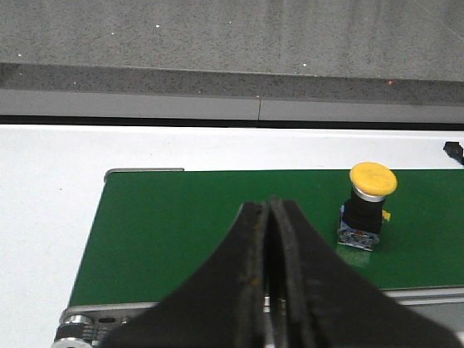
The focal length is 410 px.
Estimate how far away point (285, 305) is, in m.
0.085
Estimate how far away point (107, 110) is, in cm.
59.7
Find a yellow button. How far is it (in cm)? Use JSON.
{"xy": [373, 178], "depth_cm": 34.0}
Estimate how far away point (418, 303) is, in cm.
34.8
